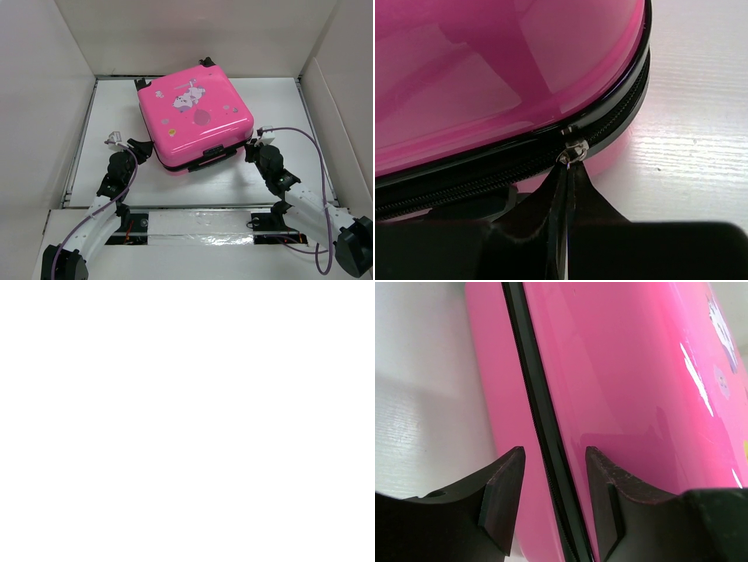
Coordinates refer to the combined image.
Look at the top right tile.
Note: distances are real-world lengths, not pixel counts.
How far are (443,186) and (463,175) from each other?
0.01 meters

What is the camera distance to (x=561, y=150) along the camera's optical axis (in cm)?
14.2

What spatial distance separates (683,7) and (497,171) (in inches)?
10.07

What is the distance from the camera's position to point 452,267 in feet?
0.10

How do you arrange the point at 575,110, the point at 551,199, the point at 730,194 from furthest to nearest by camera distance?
the point at 730,194
the point at 575,110
the point at 551,199

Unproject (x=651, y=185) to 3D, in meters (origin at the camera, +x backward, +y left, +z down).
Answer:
(-0.246, -0.073, 0.036)

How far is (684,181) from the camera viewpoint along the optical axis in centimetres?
24.2

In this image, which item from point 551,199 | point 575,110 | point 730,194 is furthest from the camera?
point 730,194

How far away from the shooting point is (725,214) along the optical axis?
229mm

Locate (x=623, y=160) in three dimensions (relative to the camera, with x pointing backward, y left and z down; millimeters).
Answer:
(-257, -52, 18)

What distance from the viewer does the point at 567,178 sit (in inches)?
4.64

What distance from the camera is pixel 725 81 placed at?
0.857ft

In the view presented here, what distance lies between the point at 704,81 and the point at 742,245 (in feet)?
0.87

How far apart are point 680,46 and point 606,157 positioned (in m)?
0.13

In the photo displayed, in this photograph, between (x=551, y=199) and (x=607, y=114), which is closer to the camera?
(x=551, y=199)

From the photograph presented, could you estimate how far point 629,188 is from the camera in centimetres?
24.9

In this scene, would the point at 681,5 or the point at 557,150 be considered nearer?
the point at 557,150

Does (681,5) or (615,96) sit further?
(681,5)

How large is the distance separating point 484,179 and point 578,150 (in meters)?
0.04

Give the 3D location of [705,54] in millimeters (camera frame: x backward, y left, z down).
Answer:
(-273, -133, -79)

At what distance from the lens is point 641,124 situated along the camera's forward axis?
263mm

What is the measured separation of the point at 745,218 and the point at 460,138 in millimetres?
212

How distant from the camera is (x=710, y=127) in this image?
0.825ft
